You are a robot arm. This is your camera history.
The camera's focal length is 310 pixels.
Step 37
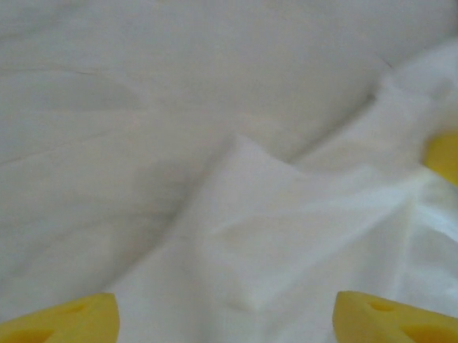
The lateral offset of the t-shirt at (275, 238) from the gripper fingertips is 0.03 m right.
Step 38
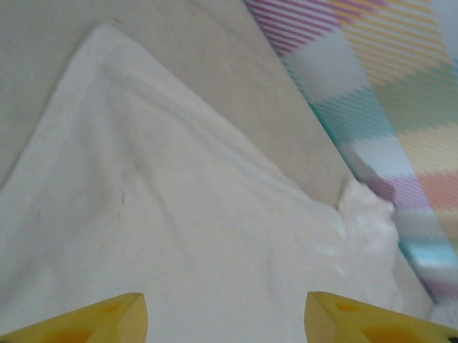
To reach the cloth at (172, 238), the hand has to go left.
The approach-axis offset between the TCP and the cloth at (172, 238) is 0.19 m.
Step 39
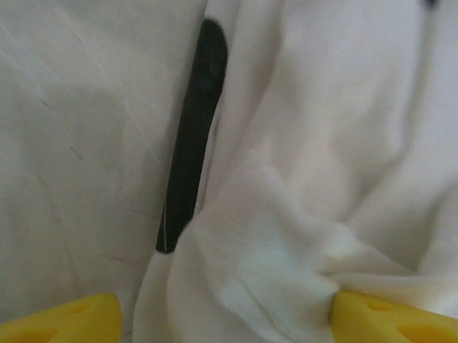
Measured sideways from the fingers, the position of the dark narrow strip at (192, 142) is 0.01 m left.
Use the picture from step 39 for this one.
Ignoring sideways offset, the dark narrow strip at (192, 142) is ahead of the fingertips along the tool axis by 0.03 m.
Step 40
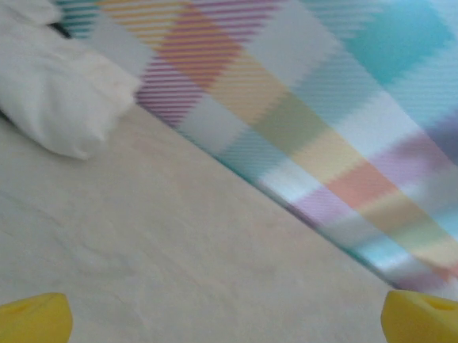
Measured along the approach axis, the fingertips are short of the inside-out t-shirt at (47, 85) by 0.31 m.
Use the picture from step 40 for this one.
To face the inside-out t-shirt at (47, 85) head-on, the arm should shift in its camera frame up.
